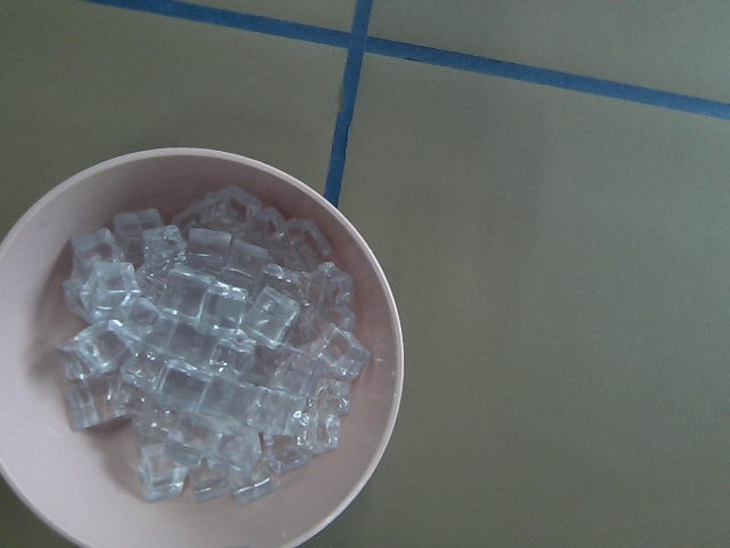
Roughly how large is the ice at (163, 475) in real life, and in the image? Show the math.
Real size ~ 3.1 cm
Opposite edges: (156, 444), (169, 497)
Size in the image = sqrt((169 - 156)**2 + (497 - 444)**2) = 55 px
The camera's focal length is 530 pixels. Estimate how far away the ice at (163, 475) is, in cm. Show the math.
Distance = focal length * real size / size in the image = 530 * 3.1 / 55 = 29.9 cm
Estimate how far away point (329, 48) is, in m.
0.34
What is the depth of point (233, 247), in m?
0.29
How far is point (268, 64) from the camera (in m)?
0.34
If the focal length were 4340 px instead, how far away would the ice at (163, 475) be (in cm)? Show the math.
Distance = focal length * real size / size in the image = 4340 * 3.1 / 55 = 244.6 cm
